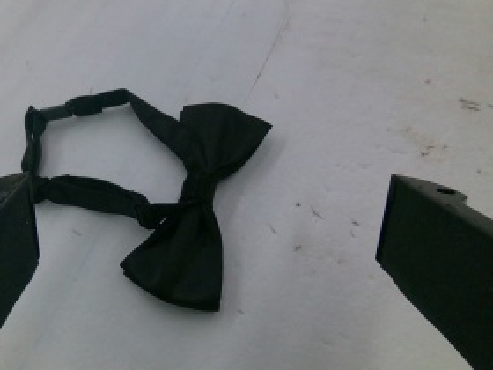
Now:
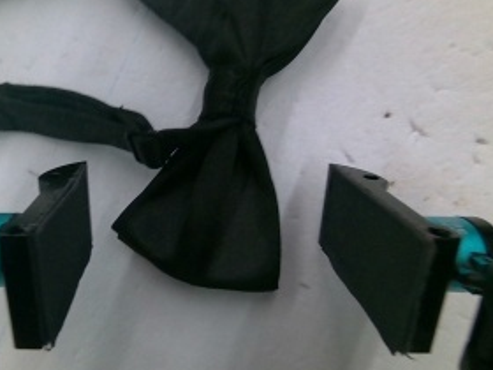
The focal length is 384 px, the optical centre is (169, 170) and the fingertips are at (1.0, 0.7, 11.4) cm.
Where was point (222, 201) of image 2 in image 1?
[187, 250]
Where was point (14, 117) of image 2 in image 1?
[69, 195]
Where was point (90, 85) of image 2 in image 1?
[117, 179]
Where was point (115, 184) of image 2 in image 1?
[126, 241]
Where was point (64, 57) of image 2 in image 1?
[103, 162]
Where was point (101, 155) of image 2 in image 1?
[118, 222]
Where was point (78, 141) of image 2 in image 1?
[105, 212]
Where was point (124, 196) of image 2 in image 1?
[130, 248]
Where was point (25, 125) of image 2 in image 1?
[74, 201]
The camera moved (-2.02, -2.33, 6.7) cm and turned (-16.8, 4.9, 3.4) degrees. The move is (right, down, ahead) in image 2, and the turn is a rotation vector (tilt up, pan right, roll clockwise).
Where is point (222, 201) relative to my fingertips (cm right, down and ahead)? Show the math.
Match in image 1: (187, 250)
Lens distortion: small
With the camera's turn undone = (187, 250) rotated by (16.8, -4.9, -3.4) degrees = (155, 136)
Shift in x = 155 - 222 = -67 px
Pixels from centre = 155 - 169 = -14 px
Depth = (focal length * move right - pixels from centre * move ahead) / shift = (384 * (-2.02) - (-14) * 6.7) / (-67) = (-775.68 - (-93.8)) / (-67) = -681.88 / (-67) = 10.2 cm
Right of the camera = (x - centre x) * depth / focal length = (222 - 169) * 10.2 / 384 = 1.4 cm
Down from the camera = (y - centre y) * depth / focal length = (201 - 170) * 10.2 / 384 = 0.8 cm
Offset = (right, down, depth) - fingertips = (1.4, 0.8, 10.2) - (1.0, 0.7, 11.4) = (0.4, 0.1, -1.2) cm
Between the fingers? yes
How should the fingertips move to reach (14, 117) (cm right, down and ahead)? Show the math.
Match in image 1: (69, 195)
Lens distortion: small
With the camera's turn undone = (69, 195) rotated by (16.8, -4.9, -3.4) degrees = (28, 87)
Shift in y = 87 - 117 = -30 px
Pixels from centre = 87 - 170 = -83 px
Depth = (focal length * move down - pixels from centre * move ahead) / shift = (384 * (-2.33) - (-83) * 6.7) / (-30) = (-894.72 - (-556.1)) / (-30) = -338.62 / (-30) = 11.3 cm
Right of the camera = (x - centre x) * depth / focal length = (14 - 169) * 11.3 / 384 = -4.6 cm
Down from the camera = (y - centre y) * depth / focal length = (117 - 170) * 11.3 / 384 = -1.6 cm
Offset = (right, down, depth) - fingertips = (-4.6, -1.6, 11.3) - (1.0, 0.7, 11.4) = (-5.6, -2.3, -0.1) cm
Between the fingers? no
